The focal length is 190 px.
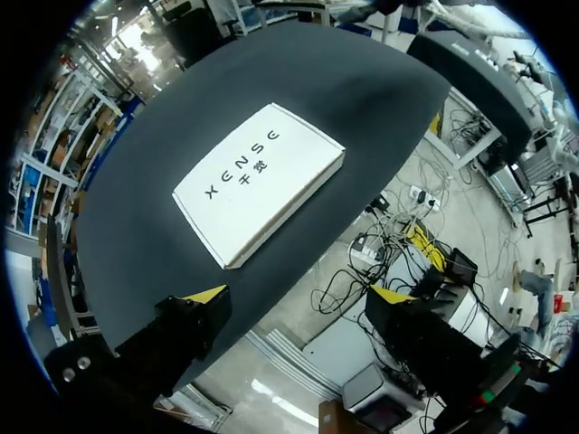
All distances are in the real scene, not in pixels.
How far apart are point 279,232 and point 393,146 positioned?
0.22 metres

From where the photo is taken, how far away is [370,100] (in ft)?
0.93

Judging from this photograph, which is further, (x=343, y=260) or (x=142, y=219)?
(x=343, y=260)

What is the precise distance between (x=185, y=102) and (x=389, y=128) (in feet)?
1.53

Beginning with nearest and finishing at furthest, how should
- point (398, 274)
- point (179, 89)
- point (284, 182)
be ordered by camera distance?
point (284, 182)
point (179, 89)
point (398, 274)

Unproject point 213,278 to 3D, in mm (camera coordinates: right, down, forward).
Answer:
(-119, 76, 241)

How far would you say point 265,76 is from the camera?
327 millimetres

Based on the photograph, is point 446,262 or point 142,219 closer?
point 142,219

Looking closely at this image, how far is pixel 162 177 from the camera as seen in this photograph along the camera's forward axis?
29.3cm

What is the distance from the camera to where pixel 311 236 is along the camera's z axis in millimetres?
240

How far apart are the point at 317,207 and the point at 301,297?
792mm

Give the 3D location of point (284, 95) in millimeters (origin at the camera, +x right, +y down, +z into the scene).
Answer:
(-25, -245, 304)

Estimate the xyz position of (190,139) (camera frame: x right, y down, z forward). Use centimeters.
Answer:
(-21.1, -16.5, 30.5)

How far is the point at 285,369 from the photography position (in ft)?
2.69

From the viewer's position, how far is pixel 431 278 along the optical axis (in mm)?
786

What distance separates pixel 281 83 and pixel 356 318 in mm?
942

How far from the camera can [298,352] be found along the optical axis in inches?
32.48

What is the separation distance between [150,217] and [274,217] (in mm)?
258

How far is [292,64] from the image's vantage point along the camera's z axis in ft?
1.09

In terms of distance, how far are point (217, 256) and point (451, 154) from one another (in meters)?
1.51

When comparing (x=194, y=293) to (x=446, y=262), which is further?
(x=446, y=262)

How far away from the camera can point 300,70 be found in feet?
1.05

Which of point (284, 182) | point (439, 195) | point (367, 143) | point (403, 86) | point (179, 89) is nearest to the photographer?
point (284, 182)
